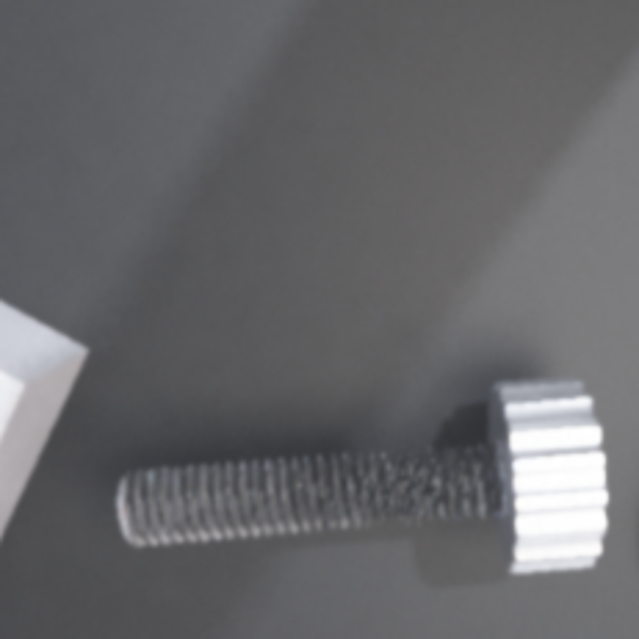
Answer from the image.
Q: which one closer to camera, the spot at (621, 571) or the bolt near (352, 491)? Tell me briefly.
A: the bolt near (352, 491)
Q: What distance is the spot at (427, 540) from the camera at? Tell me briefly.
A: It's roughly 8.2 inches from the lens.
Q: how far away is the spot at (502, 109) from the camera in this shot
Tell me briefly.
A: I'd say 7.5 inches.
